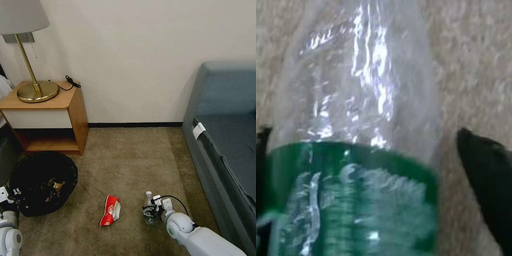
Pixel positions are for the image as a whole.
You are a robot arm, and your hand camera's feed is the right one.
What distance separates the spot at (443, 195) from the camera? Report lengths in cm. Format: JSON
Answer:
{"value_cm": 12.8}
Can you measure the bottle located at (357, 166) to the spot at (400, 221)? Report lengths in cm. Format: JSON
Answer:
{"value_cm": 1.8}
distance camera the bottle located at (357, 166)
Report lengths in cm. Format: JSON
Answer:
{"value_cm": 8.5}
